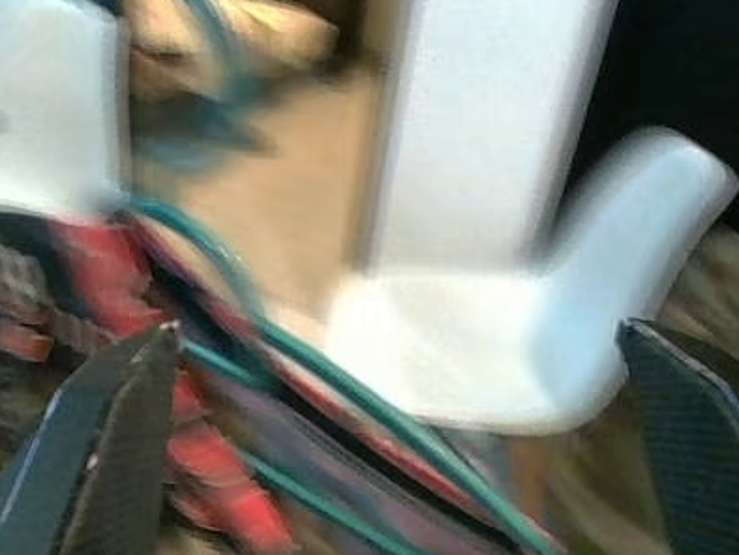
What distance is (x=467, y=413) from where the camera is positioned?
975mm

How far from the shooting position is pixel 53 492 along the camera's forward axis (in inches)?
2.93

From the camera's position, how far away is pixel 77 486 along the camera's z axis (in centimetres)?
7.5

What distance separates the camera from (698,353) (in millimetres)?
98

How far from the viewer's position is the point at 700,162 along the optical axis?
3.132 feet

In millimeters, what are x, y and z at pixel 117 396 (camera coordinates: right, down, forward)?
(-29, 14, 87)

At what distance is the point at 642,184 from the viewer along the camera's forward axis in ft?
3.30

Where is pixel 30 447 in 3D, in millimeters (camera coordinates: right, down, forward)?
(-36, 18, 80)

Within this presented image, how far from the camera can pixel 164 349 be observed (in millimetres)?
103

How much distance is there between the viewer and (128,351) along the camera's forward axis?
99 millimetres

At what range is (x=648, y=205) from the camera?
38.67 inches
